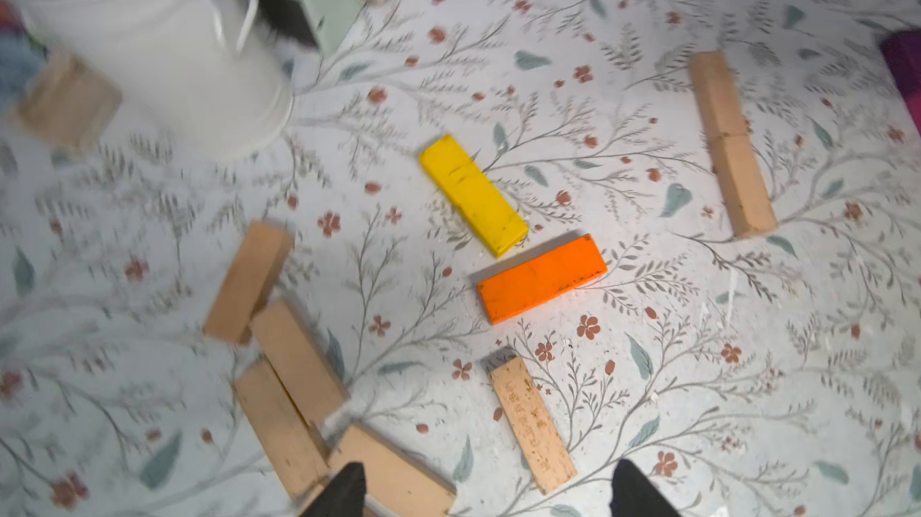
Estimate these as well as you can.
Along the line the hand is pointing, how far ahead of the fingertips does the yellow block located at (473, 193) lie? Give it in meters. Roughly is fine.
0.18 meters

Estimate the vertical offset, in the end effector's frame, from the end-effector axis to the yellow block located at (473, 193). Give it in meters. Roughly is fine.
Up by 0.03 meters

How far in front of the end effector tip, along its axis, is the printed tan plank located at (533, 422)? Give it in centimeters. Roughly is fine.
9 centimeters

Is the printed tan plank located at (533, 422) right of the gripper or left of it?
Right

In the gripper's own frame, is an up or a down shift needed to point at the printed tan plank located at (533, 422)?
Down

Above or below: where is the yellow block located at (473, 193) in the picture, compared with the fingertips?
Above

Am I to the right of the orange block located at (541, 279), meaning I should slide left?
No

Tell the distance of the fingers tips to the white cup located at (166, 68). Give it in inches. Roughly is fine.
10 inches

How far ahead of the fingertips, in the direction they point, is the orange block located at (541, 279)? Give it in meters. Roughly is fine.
0.15 meters

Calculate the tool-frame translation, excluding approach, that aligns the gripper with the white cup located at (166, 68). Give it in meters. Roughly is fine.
Left by 0.17 meters and up by 0.10 meters

